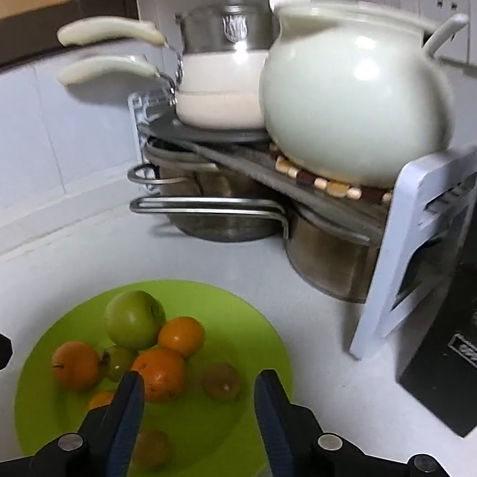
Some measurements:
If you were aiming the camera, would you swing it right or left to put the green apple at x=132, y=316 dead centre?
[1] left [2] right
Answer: [1] left
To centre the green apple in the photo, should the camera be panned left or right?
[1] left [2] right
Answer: [1] left
